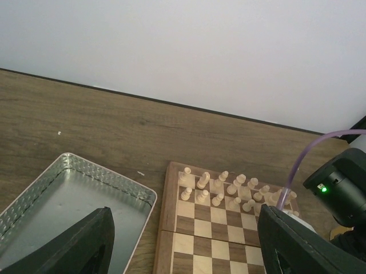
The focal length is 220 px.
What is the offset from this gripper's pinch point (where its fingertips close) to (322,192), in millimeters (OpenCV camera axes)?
(151, 25, 151)

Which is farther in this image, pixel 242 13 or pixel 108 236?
pixel 242 13

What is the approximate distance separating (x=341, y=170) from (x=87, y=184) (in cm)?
37.4

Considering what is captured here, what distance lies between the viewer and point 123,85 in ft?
1.98

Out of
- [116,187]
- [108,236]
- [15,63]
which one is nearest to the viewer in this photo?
[108,236]

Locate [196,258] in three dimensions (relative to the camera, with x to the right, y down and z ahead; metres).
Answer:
(0.017, 0.182, 0.339)

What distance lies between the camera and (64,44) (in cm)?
50.9

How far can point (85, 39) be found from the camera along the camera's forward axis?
1.658 feet

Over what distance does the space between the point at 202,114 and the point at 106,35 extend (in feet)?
1.03

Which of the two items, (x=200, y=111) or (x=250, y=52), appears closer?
(x=250, y=52)

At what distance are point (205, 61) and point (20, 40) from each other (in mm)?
428

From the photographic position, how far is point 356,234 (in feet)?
0.80

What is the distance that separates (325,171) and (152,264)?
272mm

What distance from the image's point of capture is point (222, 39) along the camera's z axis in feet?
1.75

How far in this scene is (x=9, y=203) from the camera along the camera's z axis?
1.089ft

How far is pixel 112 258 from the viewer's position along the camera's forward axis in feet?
1.06

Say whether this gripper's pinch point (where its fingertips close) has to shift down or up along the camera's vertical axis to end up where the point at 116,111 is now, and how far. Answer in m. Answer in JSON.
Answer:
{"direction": "up", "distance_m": 0.099}

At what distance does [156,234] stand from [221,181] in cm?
15.6

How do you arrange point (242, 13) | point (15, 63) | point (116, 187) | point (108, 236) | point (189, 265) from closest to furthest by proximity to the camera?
point (108, 236)
point (189, 265)
point (116, 187)
point (242, 13)
point (15, 63)

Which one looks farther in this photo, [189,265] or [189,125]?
[189,125]

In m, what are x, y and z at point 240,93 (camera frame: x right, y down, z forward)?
(0.162, -0.134, 0.656)

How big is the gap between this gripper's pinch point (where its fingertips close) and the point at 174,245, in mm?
279

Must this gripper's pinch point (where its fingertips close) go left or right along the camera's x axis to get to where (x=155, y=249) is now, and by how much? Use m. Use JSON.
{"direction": "left", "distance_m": 0.047}

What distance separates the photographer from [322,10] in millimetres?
504

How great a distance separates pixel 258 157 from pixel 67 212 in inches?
17.74

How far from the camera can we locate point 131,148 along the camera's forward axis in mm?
475

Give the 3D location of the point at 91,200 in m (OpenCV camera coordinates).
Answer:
(-0.158, 0.103, 0.373)
